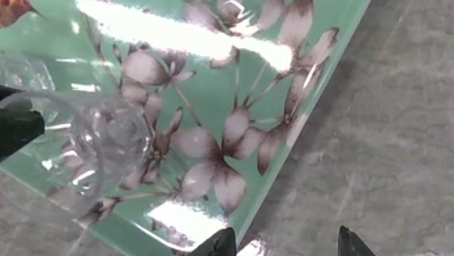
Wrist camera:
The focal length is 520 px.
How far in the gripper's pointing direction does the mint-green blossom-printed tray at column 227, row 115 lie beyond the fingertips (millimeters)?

136mm more.

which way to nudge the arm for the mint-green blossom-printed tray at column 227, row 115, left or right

Looks like left.

